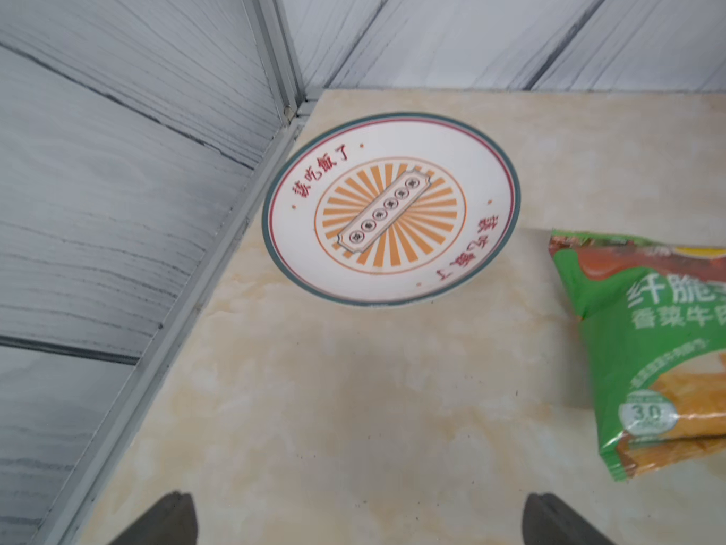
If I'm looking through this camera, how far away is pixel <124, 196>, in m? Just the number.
0.296

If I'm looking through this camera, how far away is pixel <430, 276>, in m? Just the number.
0.247

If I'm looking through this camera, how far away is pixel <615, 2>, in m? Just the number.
0.332

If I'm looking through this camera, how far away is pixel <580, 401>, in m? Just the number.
0.202

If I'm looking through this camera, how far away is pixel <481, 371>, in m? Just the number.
0.218

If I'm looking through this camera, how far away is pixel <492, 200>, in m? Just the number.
0.275

